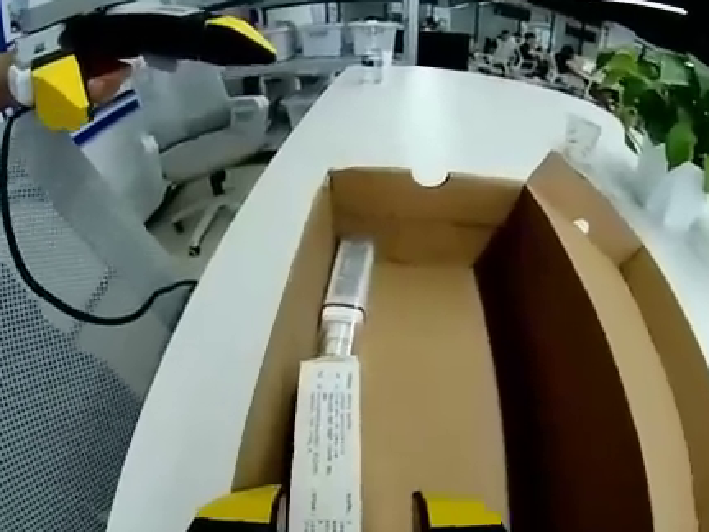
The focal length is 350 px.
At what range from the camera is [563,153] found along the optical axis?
56.9cm

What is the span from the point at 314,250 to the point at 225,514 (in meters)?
0.162

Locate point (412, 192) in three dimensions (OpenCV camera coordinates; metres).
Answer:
(0.044, -0.056, 0.258)

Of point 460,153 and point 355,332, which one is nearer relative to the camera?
point 355,332

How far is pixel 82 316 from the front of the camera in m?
0.197

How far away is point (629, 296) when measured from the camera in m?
0.240

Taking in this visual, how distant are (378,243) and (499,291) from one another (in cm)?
10.5

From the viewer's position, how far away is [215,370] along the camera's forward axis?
22.3 centimetres

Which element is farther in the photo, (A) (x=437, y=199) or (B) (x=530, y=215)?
(A) (x=437, y=199)

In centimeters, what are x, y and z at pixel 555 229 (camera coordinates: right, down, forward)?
(12.8, -2.9, 19.6)

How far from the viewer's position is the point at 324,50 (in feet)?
6.417

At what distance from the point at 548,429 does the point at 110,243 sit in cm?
33.1

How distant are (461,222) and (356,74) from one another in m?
1.046

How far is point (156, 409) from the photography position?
198mm

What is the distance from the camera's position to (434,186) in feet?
0.832

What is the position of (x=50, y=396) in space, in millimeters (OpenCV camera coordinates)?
(-207, 76, 155)

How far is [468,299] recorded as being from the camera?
10.47 inches

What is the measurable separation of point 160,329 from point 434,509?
0.855 ft

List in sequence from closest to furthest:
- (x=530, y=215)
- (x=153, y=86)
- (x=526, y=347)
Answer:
(x=526, y=347), (x=530, y=215), (x=153, y=86)

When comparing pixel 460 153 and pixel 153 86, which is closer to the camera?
pixel 460 153

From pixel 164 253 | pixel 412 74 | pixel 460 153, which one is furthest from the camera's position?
pixel 412 74

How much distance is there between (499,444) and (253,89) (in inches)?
127.71

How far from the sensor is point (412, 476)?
0.540ft
